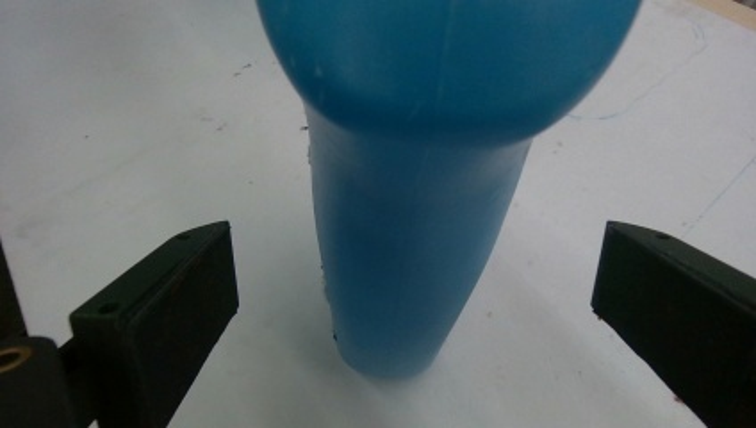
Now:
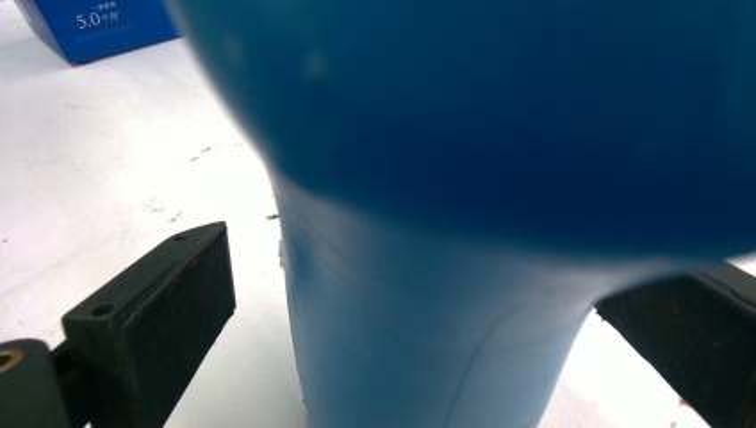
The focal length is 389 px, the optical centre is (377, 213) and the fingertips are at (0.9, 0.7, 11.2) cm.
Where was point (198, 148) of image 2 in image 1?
[241, 64]
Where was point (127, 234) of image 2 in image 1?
[182, 139]
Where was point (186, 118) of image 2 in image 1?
[231, 33]
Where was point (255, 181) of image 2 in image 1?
[290, 97]
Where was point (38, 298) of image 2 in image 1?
[117, 186]
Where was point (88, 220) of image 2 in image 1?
[149, 124]
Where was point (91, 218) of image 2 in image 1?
[152, 123]
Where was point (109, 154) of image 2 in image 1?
[163, 65]
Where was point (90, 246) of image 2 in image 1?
[153, 146]
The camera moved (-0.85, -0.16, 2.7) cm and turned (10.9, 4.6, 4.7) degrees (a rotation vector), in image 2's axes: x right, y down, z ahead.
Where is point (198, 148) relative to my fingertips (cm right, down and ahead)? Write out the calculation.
In image 1: (241, 64)
Lens distortion: small
With the camera's turn undone = (241, 64) rotated by (-10.9, -4.6, -4.7) degrees = (204, 153)
Shift in x = 204 - 198 = 6 px, too small to triangulate
Depth: about 25.0 cm
Right of the camera = (x - centre x) * depth / focal length = (198 - 377) * 25.0 / 389 = -11.5 cm
Down from the camera = (y - centre y) * depth / focal length = (148 - 213) * 25.0 / 389 = -4.2 cm
Offset = (right, down, depth) - fingertips = (-11.5, -4.2, 25.0) - (0.9, 0.7, 11.2) = (-12.4, -4.9, 13.8) cm
Between the fingers? no
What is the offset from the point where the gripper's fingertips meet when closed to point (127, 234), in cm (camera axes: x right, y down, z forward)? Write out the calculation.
In image 1: (182, 139)
Lens distortion: small
With the camera's turn undone = (182, 139) rotated by (-10.9, -4.6, -4.7) degrees = (142, 230)
Shift in x = 142 - 127 = 15 px
Pixels from centre = 142 - 377 = -235 px
Depth = (focal length * move right - pixels from centre * move ahead) / shift = (389 * (-0.85) - (-235) * 2.7) / 15 = (-330.65 - (-634.5)) / 15 = 303.85 / 15 = 20.3 cm
Right of the camera = (x - centre x) * depth / focal length = (127 - 377) * 20.3 / 389 = -13.0 cm
Down from the camera = (y - centre y) * depth / focal length = (234 - 213) * 20.3 / 389 = 1.1 cm
Offset = (right, down, depth) - fingertips = (-13.0, 1.1, 20.3) - (0.9, 0.7, 11.2) = (-13.9, 0.4, 9.1) cm
Between the fingers? no
